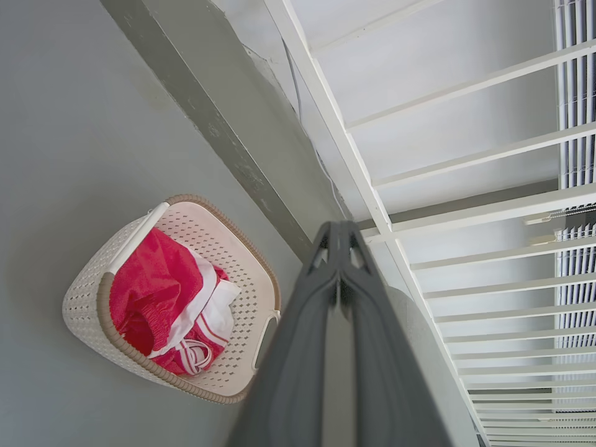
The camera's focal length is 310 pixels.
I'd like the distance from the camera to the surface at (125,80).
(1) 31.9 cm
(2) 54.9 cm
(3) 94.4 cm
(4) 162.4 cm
2
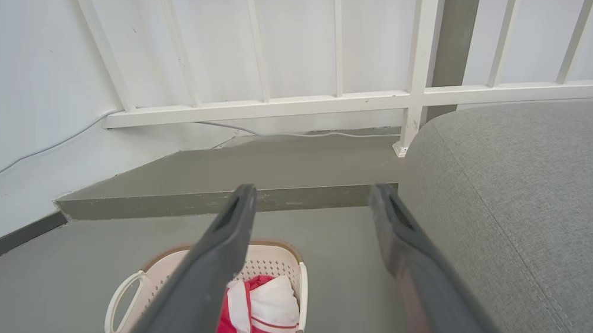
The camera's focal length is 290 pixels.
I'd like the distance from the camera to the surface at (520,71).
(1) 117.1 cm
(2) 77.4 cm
2
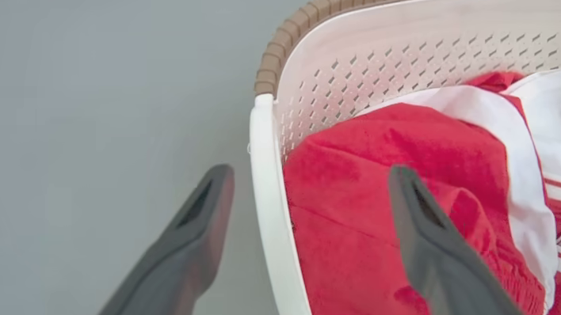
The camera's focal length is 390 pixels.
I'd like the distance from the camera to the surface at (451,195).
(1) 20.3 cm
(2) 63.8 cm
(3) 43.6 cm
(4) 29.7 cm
1
